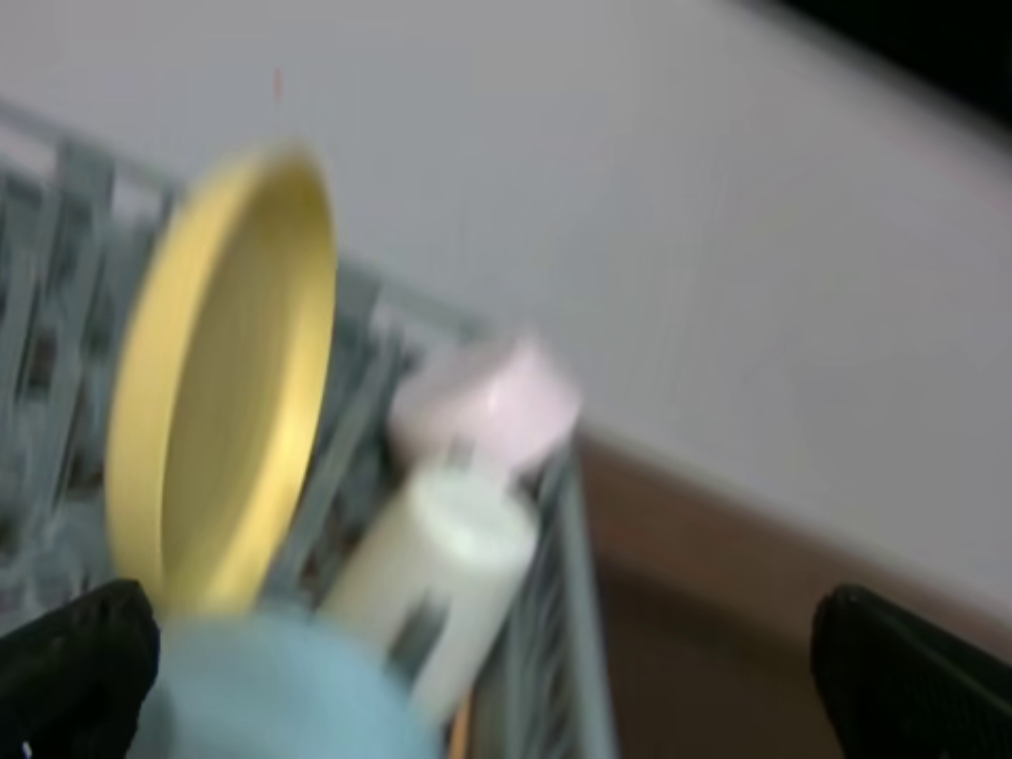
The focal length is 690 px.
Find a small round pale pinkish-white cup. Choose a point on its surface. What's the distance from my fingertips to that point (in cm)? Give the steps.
Where the fingertips would meet: pixel (470, 624), depth ~ 9.5 cm
Small round pale pinkish-white cup: pixel (483, 412), depth ~ 36.7 cm
Ahead = object depth - fingertip depth = 36.7 - 9.5 = 27.2 cm
Right of the fingertips ~ 0.4 cm
Down from the fingertips ~ -1.7 cm
Distance = sqrt(ahead**2 + right**2 + down**2) = sqrt(27.2**2 + 0.4**2 + (-1.7)**2) = 27.3 cm
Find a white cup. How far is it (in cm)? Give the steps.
Position in the image: (441, 559)
Opposite edges: (368, 534), (500, 625)
Size in pixels = sqrt((500 - 368)**2 + (625 - 534)**2) = 160 px
Physical size ~ 6.5 cm
Distance from the camera = focal length * physical size / size in pixels = 690 * 6.5 / 160 = 28.0 cm
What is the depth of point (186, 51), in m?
0.545
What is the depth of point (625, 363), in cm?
63.3
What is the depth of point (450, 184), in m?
0.576
